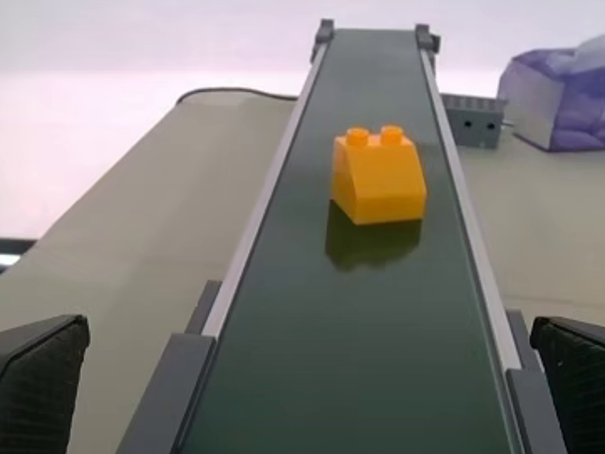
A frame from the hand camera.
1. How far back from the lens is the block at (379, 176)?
I'd estimate 27.1 cm.
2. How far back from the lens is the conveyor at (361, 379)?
I'd estimate 17.5 cm.
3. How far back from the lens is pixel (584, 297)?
I'd estimate 36.2 cm.
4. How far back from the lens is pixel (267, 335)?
I'd estimate 19.0 cm.
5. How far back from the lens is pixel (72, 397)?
I'd estimate 9.5 cm.
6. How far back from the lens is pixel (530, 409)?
I'd estimate 16.1 cm.
